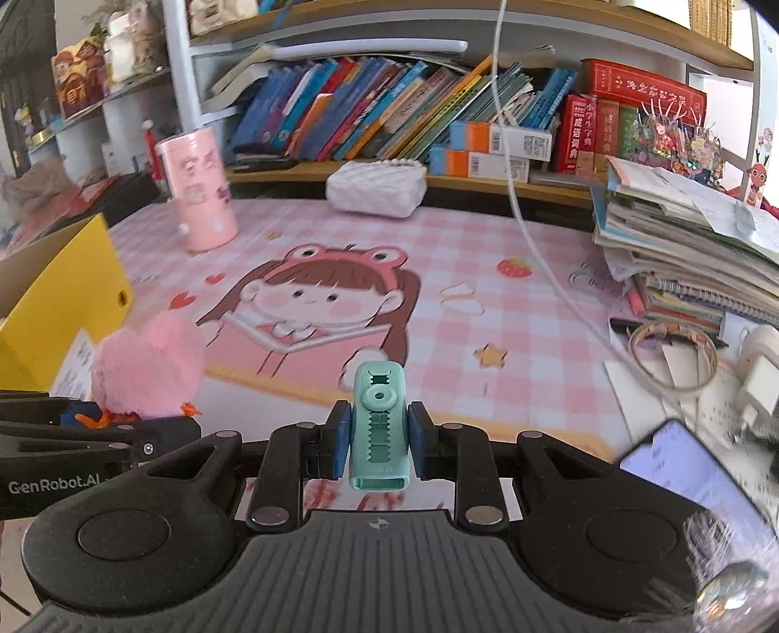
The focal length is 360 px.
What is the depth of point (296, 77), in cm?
51.3
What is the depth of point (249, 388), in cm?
25.7
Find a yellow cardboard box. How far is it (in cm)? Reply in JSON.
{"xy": [66, 284], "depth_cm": 23.4}
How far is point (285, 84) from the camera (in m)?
0.527
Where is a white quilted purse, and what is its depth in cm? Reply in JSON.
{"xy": [385, 187], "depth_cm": 43.3}
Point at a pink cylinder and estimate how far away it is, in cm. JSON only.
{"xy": [190, 157], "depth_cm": 36.7}
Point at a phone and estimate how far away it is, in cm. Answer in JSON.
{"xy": [672, 458], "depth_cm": 16.3}
